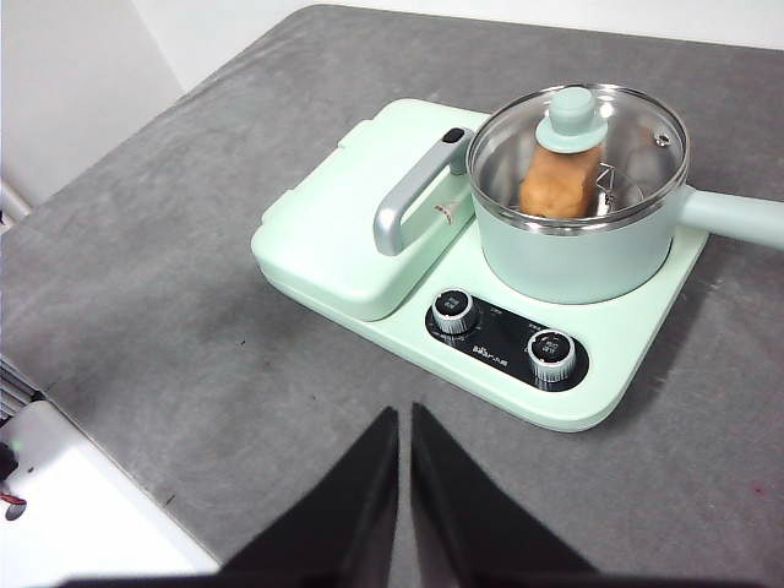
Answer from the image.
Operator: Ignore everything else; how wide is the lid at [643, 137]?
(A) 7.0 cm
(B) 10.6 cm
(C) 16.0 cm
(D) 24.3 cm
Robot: B
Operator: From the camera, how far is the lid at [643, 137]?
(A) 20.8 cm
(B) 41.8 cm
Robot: B
